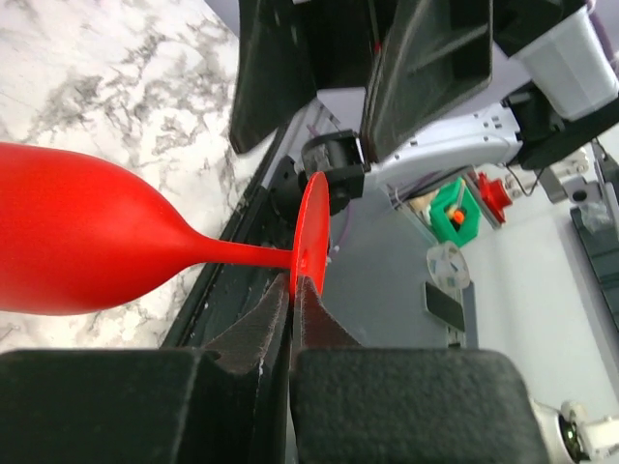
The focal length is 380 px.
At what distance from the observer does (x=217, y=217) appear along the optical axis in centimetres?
46.2

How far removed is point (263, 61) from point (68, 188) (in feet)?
0.340

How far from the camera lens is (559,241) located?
100.78 inches

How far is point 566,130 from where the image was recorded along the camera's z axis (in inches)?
16.55

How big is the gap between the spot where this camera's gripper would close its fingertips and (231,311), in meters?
0.297

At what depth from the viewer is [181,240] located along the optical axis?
16.3 centimetres

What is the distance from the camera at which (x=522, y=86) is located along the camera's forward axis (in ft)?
1.508

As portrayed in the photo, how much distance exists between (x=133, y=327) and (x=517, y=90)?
50.3 cm

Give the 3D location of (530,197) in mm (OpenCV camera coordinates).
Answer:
(1726, -309, 2979)

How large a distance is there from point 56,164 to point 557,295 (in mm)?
2766

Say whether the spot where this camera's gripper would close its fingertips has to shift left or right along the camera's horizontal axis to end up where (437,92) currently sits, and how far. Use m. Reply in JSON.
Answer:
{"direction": "right", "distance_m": 0.061}

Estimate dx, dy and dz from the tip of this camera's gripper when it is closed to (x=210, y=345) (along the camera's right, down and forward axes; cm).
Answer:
(-1.6, 0.5, -6.6)

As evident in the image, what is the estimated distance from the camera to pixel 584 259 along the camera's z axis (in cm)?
234.2

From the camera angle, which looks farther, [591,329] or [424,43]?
[591,329]

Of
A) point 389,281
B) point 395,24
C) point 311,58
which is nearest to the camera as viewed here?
point 395,24

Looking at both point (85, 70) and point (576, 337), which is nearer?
point (85, 70)

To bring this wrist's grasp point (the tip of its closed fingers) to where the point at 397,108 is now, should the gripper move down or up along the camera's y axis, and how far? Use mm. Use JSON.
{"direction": "up", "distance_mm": 66}

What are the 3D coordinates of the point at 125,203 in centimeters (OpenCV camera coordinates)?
(-7.8, -1.4, 15.6)

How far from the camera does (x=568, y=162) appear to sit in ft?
2.315

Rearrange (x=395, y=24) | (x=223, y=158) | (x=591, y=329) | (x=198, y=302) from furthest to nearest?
1. (x=591, y=329)
2. (x=223, y=158)
3. (x=198, y=302)
4. (x=395, y=24)

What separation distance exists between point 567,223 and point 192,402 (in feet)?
10.206

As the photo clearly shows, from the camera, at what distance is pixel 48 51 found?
382 mm

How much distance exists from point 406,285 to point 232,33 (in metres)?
0.555

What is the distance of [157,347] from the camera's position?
0.350m

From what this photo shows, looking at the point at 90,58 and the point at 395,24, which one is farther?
the point at 90,58

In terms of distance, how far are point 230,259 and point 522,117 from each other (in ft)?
1.414

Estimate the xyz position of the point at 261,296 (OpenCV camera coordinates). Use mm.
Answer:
(-62, 73, 463)
